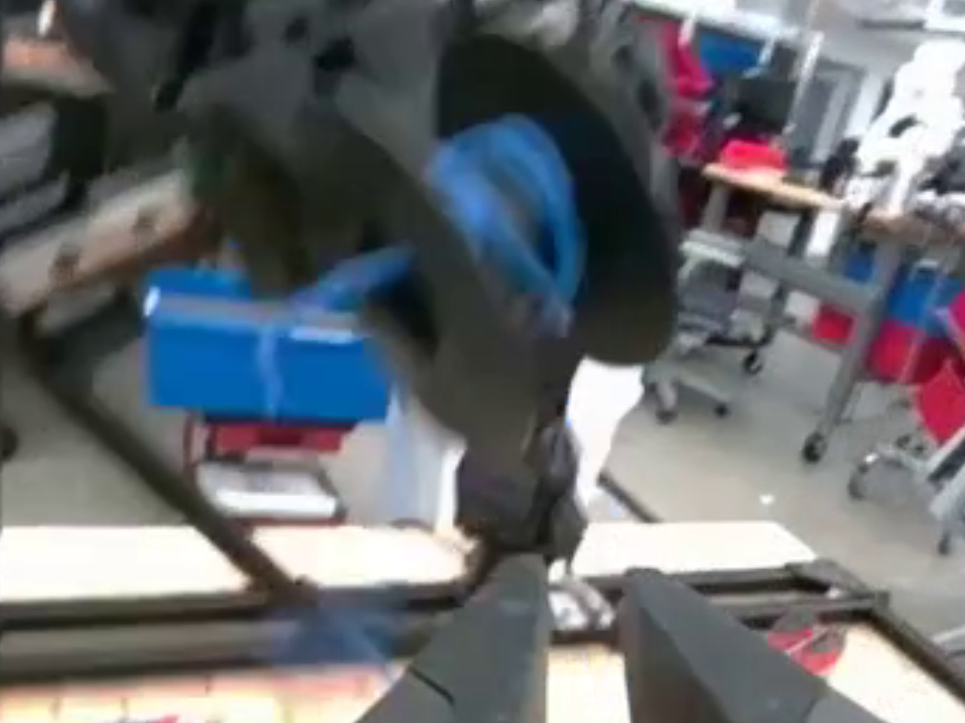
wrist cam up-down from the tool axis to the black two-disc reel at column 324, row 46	Up 6.7 cm
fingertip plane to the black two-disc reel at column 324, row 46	11.4 cm
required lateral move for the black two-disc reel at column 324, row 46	Left
